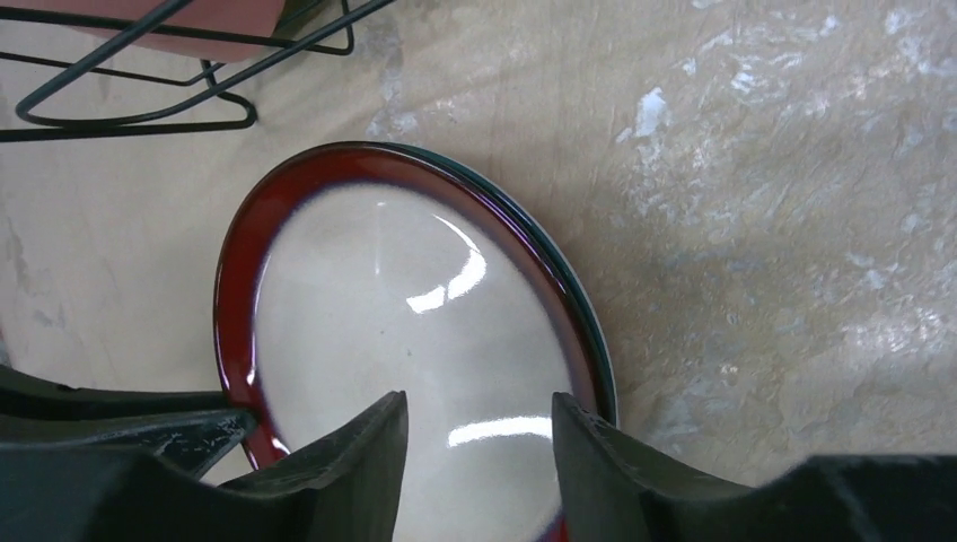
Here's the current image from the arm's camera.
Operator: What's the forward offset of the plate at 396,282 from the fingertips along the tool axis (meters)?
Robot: Along the tool axis, the plate at 396,282 sits beyond the tool tip by 0.062m.
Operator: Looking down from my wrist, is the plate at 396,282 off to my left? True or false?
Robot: True
